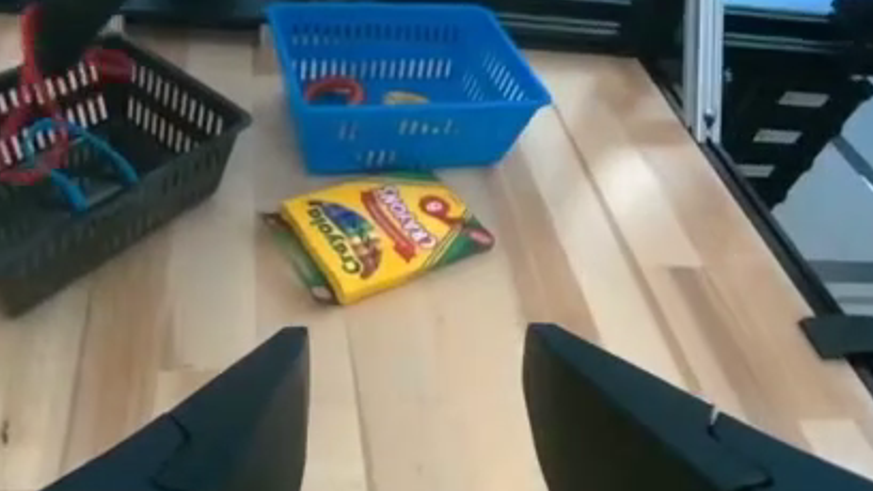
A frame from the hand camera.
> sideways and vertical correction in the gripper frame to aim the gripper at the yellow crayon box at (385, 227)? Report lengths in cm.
right by 0.1 centimetres, down by 6.9 centimetres
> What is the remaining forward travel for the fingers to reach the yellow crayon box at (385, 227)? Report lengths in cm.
25.9 centimetres
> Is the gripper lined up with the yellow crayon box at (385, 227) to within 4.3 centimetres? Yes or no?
no
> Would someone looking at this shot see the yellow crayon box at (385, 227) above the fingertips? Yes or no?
yes
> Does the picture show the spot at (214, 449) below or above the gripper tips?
below
